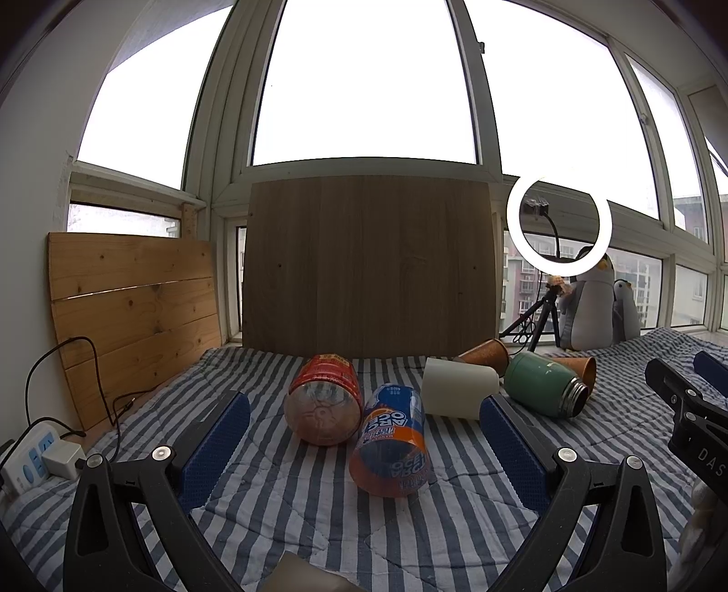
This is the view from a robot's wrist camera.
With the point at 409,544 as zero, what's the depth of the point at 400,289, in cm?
The front-to-back separation from the point at 409,544 back to the point at 400,289 is 41.2 centimeters.
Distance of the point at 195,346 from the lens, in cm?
Measured from the camera, the point at 195,346 is 53.5 centimeters away.
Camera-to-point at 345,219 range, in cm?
In this image, the depth of the point at 345,219 is roughly 56.4 centimeters.
